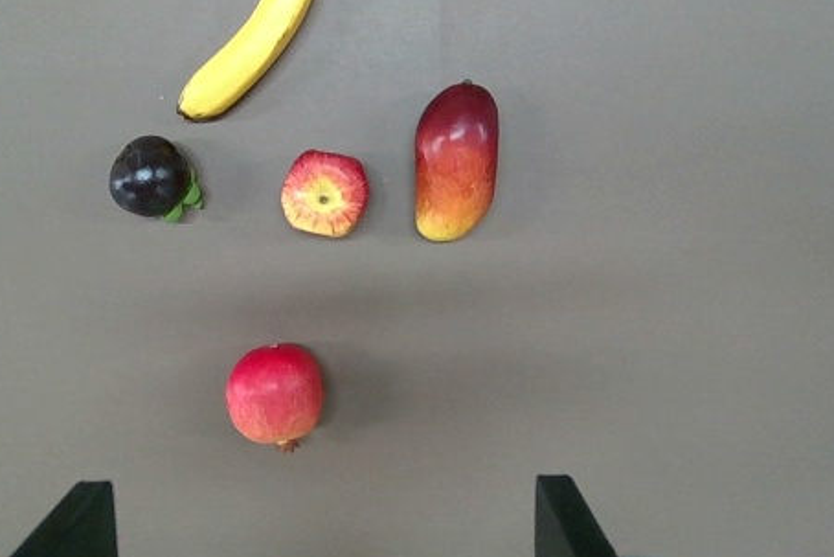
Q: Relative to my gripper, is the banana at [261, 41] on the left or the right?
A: left
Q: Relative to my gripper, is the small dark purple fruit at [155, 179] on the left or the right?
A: left
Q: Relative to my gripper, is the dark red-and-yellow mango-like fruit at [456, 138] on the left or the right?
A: right
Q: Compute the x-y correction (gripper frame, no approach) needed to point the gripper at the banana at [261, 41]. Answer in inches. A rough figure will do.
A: left 3 inches, up 7 inches
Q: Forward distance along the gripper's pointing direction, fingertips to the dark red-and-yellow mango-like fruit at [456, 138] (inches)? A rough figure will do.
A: about 14 inches
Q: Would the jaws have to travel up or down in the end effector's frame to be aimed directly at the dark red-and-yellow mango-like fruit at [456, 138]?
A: up
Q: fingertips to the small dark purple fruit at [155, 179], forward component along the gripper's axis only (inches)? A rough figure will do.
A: about 15 inches
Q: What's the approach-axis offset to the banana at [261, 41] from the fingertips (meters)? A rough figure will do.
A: about 0.38 meters
